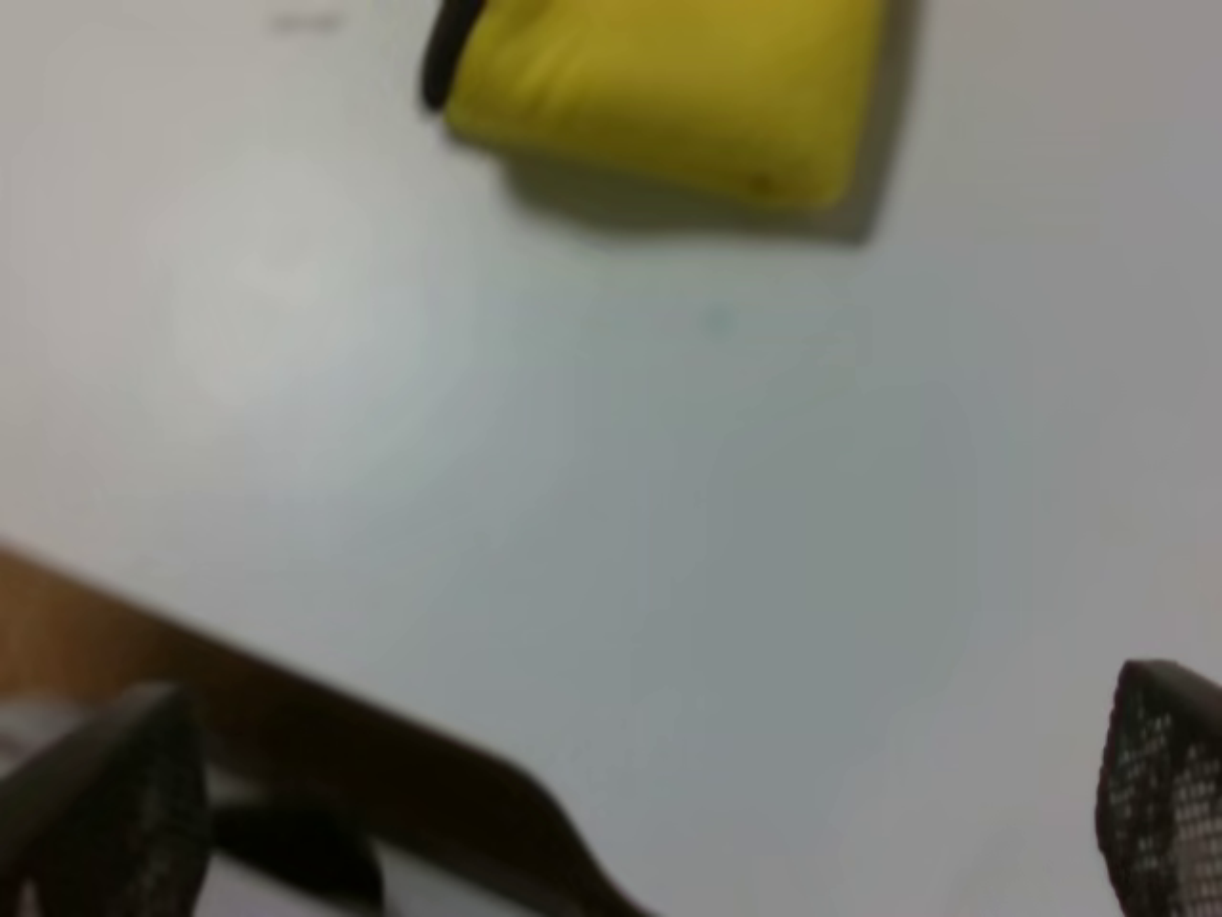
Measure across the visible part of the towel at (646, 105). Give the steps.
Actual span ≈ 15.9 cm
Edge pixels: (424, 105), (869, 105)
Span in the image = 869 − 424 = 445 px
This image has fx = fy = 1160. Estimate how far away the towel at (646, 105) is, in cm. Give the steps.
Distance = focal length × actual span / span in the image = 1160 × 15.9 / 445 = 41.4 cm
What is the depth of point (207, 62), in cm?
44.8
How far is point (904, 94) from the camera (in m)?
0.412
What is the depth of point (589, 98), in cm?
38.9
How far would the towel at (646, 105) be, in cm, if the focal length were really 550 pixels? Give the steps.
Distance = focal length × actual span / span in the image = 550 × 15.9 / 445 = 19.7 cm
